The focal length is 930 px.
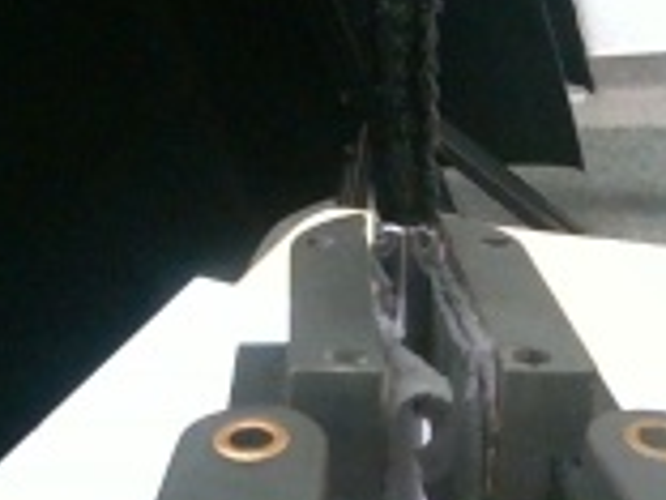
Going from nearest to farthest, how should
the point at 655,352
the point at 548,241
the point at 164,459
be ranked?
the point at 655,352, the point at 164,459, the point at 548,241

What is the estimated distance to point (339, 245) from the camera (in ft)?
0.357

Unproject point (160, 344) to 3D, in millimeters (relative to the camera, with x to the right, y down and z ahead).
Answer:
(-94, 51, 502)

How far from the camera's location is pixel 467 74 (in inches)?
57.98

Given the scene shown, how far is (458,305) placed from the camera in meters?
0.091

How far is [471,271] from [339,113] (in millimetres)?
1298

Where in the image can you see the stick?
(399, 66)

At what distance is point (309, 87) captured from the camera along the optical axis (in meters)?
1.364

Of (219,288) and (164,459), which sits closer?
(164,459)

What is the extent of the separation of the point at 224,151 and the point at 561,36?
75.5 centimetres

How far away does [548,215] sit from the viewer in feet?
4.904

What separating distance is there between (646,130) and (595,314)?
143.5 cm

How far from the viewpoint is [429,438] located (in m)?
0.087

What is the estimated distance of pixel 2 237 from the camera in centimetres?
118.7

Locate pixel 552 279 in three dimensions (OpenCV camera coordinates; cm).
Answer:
(10.3, 1.4, 44.0)

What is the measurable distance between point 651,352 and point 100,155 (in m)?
1.014

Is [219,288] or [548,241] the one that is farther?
[219,288]

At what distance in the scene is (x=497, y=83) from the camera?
4.814ft
